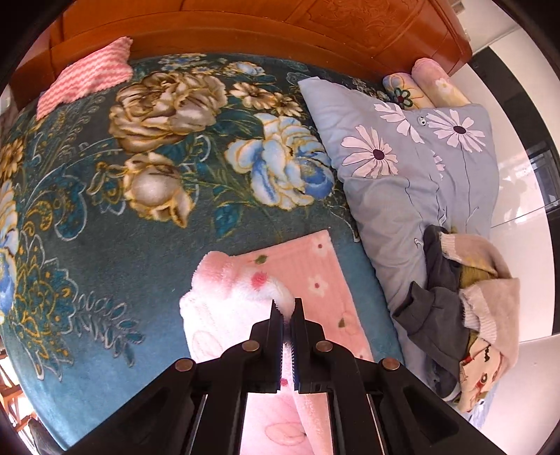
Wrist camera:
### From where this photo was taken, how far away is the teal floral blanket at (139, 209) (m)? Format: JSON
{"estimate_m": 0.226}

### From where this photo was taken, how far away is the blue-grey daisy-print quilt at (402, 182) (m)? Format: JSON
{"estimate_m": 0.357}

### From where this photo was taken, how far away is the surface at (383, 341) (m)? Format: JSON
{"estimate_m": 0.344}

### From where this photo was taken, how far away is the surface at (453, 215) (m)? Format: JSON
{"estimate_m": 0.504}

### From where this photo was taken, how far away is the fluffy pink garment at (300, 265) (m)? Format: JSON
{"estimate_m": 0.296}

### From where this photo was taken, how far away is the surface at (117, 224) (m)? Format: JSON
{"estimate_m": 0.207}

